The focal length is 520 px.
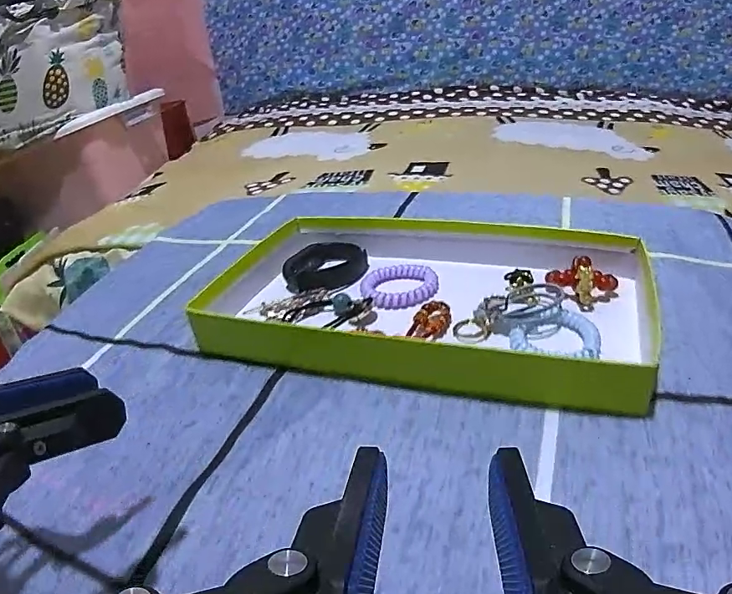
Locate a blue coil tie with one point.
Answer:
(564,334)

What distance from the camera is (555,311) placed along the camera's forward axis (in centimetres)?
29.8

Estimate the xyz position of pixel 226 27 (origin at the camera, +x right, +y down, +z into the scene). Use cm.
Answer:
(-47.3, -86.9, 146.5)

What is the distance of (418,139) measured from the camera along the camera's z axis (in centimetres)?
103.0

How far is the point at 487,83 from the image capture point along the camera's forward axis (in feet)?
4.533

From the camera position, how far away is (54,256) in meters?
0.786

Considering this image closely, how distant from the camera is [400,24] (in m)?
1.351

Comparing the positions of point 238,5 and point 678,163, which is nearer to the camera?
point 678,163

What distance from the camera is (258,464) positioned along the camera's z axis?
9.35 inches

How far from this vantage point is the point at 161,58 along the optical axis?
1.542 meters

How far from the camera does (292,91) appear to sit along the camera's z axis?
1.533 m

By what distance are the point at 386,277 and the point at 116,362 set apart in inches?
8.11

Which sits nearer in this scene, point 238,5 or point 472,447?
point 472,447

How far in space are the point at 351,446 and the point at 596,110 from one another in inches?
48.58

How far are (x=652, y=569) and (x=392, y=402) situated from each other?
153mm

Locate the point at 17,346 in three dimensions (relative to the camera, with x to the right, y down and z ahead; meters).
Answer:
(-0.739, 0.085, 0.898)

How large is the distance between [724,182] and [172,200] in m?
0.943

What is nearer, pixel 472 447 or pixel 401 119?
pixel 472 447
